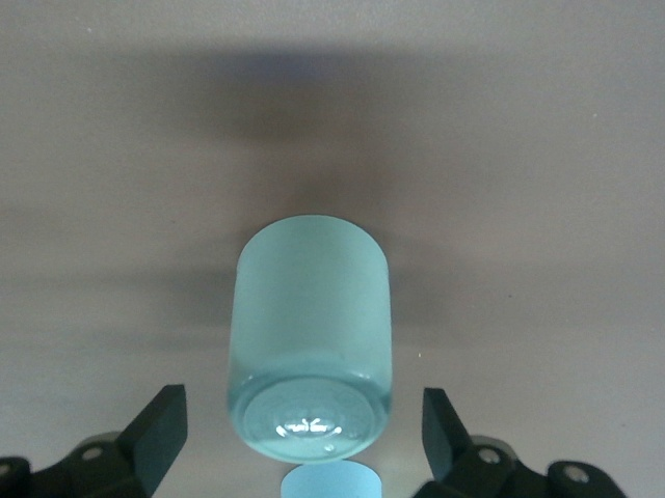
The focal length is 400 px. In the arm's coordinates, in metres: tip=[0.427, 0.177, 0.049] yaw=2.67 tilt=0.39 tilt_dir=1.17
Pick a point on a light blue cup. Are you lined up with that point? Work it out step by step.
Light blue cup: pixel (310, 376)
Where the gripper would land: (308, 396)
Gap right in the picture: about 0.003 m
Gap up in the picture: about 0.038 m
Picture right, in the arm's axes = (cos(yaw), sin(yaw)) = (cos(2.67), sin(2.67)) = (-0.891, 0.454)
Picture up, in the arm's axes = (-sin(yaw), cos(yaw)) = (-0.454, -0.891)
Move = gap right * picture right + gap up * picture up = 0.003 * (-0.891, 0.454) + 0.038 * (-0.454, -0.891) = (-0.020, -0.032) m
Goal = tip + move = (0.427, 0.177) + (-0.020, -0.032) = (0.407, 0.145) m
Length of the move = sqrt((-0.020)^2 + (-0.032)^2) = 0.038 m
Lined up (within 0.02 m)? 0.038 >= 0.02, so no
